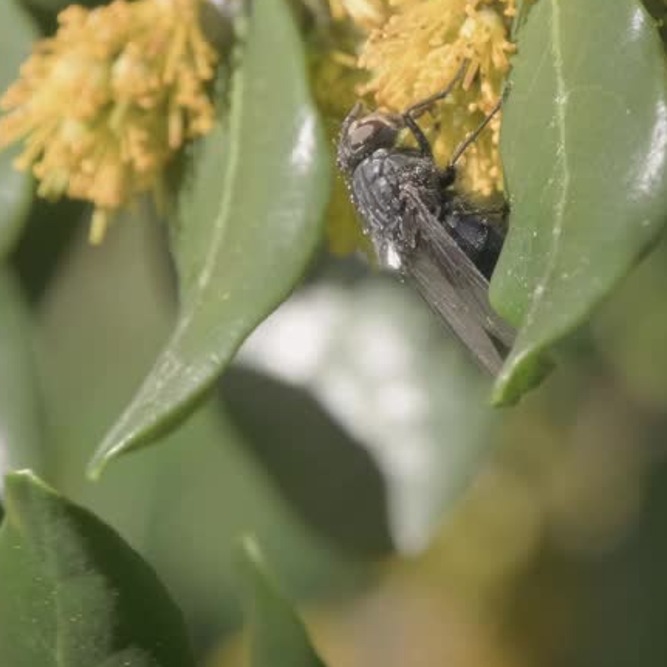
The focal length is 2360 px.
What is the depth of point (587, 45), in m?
0.080
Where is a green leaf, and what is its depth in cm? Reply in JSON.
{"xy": [239, 225], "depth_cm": 8.6}
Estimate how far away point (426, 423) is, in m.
0.116
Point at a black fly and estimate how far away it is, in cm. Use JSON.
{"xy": [427, 223], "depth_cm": 8.8}
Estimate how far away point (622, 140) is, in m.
0.077
